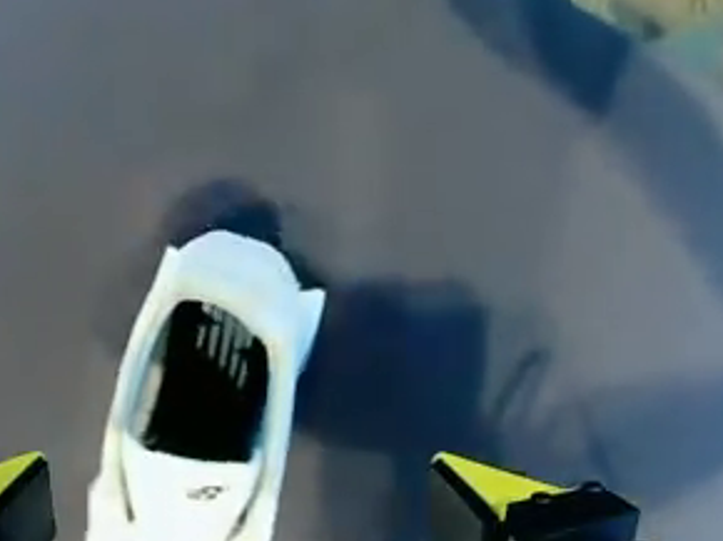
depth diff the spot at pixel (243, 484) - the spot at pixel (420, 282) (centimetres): -12
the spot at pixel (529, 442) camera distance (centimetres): 33
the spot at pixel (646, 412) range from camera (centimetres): 35
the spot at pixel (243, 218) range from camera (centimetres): 30
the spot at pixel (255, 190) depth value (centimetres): 30
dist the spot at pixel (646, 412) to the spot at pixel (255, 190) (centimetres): 32
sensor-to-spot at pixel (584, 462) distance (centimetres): 34
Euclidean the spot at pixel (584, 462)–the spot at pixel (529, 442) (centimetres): 5
